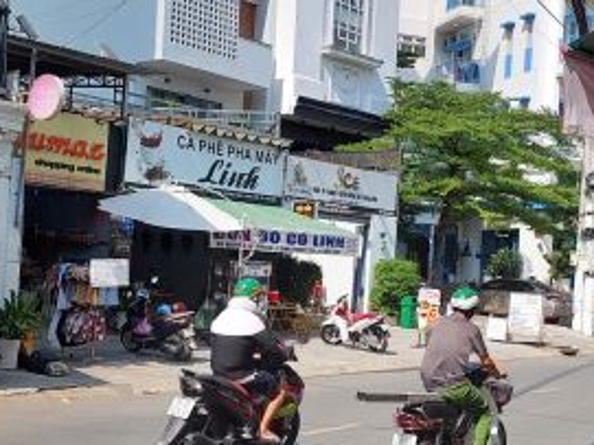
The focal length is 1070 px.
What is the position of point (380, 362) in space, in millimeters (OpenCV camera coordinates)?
(1505, 2528, 19167)

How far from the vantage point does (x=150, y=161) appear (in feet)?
67.2

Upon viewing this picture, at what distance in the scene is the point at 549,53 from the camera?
45.7 metres

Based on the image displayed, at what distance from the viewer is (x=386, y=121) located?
32595mm

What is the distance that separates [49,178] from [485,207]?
14.2 m

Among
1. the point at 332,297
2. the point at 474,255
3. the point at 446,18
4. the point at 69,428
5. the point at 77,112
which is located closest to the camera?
the point at 69,428

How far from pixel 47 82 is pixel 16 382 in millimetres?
4131

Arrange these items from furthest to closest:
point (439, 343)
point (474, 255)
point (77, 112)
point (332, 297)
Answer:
1. point (474, 255)
2. point (332, 297)
3. point (77, 112)
4. point (439, 343)

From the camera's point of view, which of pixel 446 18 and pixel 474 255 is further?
pixel 446 18

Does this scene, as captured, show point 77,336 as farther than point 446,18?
No

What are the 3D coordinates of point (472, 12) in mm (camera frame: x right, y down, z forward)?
(8267, -9904, 50062)

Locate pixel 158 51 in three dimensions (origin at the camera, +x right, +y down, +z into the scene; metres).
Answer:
(-3.44, -4.28, 27.07)

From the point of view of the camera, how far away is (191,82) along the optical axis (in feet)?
96.2

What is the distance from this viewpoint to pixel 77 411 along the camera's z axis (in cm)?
1206

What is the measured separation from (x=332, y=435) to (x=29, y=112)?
6948 millimetres

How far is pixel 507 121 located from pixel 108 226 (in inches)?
494

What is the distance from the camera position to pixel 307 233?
818 inches

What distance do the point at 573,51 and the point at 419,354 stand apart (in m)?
14.4

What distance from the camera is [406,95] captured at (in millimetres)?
30795

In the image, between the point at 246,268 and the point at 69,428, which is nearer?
the point at 69,428

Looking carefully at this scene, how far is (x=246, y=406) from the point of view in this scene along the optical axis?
843cm

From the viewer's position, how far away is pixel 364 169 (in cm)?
2693

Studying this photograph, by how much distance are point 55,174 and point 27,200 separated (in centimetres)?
270
